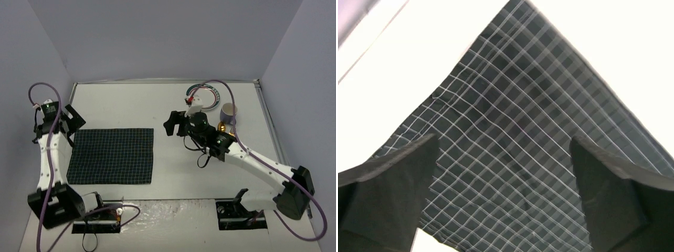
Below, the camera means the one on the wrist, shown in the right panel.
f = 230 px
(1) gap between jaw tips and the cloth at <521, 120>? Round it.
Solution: 12 cm.
